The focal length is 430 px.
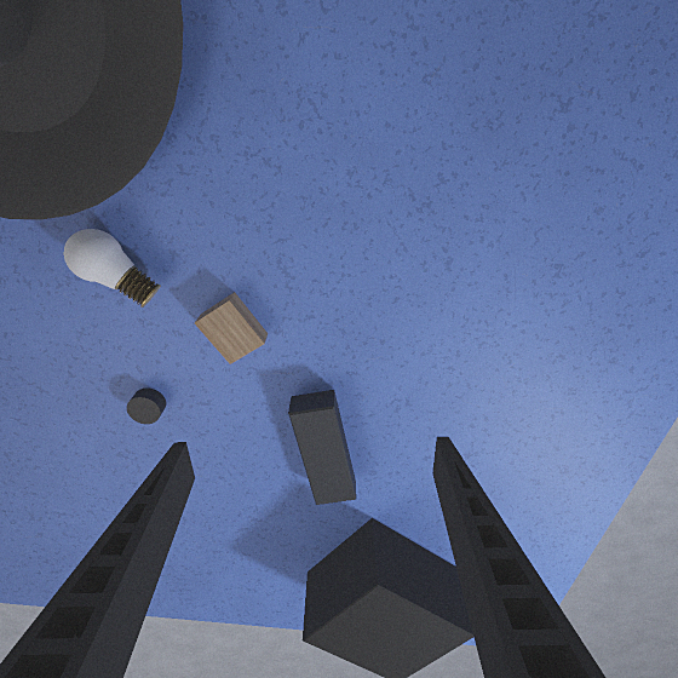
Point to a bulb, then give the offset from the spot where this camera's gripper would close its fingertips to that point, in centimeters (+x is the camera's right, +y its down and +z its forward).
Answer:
(107, 265), offset (-11.1, -7.6, 8.3)

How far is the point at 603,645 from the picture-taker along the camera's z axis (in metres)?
1.507

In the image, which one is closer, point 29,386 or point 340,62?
point 340,62

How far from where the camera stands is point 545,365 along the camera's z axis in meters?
0.274

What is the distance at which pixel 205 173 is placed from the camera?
8.75 inches

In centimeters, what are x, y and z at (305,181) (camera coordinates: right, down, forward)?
(-1.7, -8.3, 22.4)

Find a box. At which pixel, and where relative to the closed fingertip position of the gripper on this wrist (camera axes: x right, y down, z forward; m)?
(385, 603), offset (0.041, 0.144, 0.157)

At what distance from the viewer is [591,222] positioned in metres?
0.233

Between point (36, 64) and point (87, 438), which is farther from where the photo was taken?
point (87, 438)

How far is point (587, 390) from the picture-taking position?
282 millimetres

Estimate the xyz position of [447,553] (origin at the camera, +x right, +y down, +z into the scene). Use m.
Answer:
(0.090, 0.179, 0.356)

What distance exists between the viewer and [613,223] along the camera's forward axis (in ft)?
0.765

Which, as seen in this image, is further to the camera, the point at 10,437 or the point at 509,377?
the point at 10,437

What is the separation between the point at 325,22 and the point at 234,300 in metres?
0.142

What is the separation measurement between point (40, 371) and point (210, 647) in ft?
5.451

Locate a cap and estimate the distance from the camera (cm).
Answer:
[147, 406], 27.5 cm

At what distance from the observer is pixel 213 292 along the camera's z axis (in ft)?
0.826

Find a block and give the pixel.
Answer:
(231,328)

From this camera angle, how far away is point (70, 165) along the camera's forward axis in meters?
0.209

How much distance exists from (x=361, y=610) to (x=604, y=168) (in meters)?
0.314

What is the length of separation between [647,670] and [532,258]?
6.920 ft
